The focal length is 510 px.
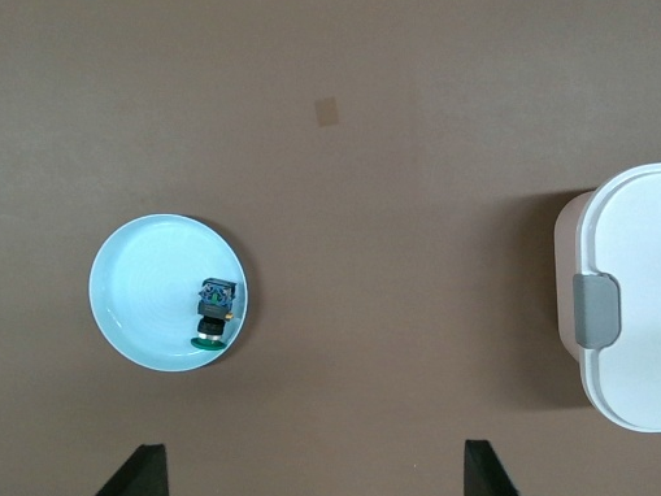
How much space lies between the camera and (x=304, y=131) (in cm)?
57.2

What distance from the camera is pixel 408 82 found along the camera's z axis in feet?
1.833

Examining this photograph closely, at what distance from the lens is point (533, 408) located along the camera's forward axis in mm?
584

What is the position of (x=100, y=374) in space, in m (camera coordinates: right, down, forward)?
(-0.280, 0.155, 0.620)

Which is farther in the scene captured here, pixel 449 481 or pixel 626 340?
pixel 449 481

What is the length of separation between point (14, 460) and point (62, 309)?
0.210m

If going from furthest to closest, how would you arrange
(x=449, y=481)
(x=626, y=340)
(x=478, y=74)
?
(x=449, y=481), (x=478, y=74), (x=626, y=340)

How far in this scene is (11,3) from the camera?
58.3cm

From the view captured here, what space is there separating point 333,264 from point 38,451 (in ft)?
1.452

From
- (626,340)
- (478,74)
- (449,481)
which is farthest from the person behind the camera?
(449,481)

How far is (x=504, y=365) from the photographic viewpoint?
58.2 cm

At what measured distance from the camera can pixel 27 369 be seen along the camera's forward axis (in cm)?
62.6

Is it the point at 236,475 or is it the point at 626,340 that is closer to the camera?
the point at 626,340

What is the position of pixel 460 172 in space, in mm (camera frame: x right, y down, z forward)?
(147, -85, 564)

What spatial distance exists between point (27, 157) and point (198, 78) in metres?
0.222

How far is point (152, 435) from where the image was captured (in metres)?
0.623

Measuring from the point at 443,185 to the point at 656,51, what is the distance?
0.889ft

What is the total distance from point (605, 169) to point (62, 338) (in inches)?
26.26

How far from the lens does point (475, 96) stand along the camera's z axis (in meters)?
0.555

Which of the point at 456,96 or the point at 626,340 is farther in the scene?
the point at 456,96

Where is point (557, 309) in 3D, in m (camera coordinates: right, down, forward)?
(0.263, 0.071, 0.569)

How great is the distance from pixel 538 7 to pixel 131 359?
1.987 feet

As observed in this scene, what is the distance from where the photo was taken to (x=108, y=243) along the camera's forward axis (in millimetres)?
584
